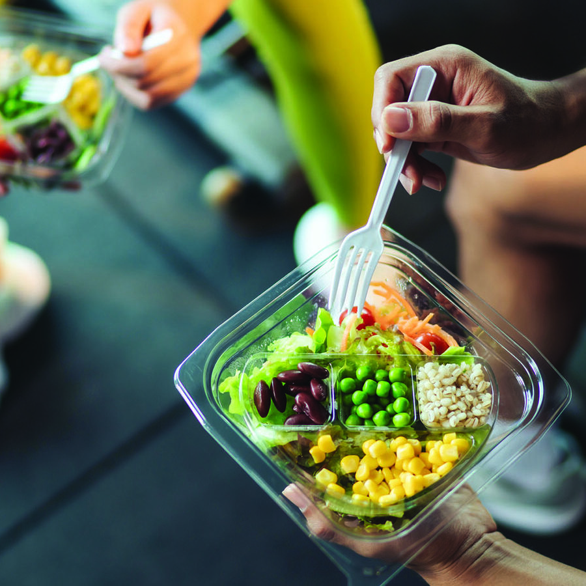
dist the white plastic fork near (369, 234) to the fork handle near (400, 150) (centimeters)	5.1
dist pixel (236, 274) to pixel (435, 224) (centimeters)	23.2
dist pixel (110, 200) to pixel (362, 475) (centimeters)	64.9
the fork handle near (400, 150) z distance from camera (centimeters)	47.7
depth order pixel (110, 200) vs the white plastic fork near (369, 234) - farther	pixel (110, 200)
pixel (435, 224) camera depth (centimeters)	95.0
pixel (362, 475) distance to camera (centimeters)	47.2
